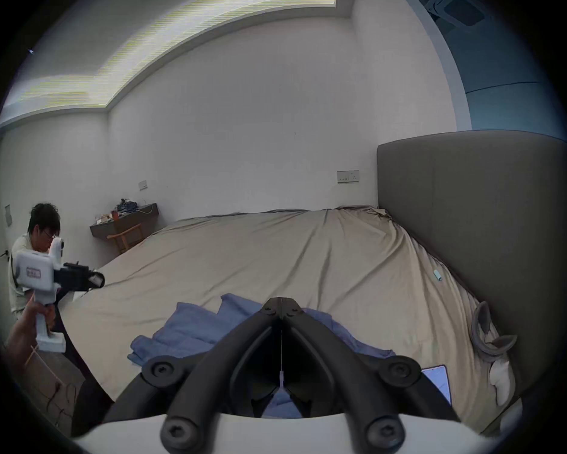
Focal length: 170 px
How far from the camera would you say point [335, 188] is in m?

The camera is 1.31m from point [335, 188].

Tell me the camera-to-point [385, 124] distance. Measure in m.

Roughly 1.05m from the viewpoint.

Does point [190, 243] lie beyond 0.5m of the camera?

Yes

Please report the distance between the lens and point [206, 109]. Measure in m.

About 1.19m.

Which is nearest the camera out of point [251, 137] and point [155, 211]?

Closer: point [251, 137]

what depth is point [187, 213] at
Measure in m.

It's 1.59m away.

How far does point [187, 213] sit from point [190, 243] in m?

Looks like 0.74m.

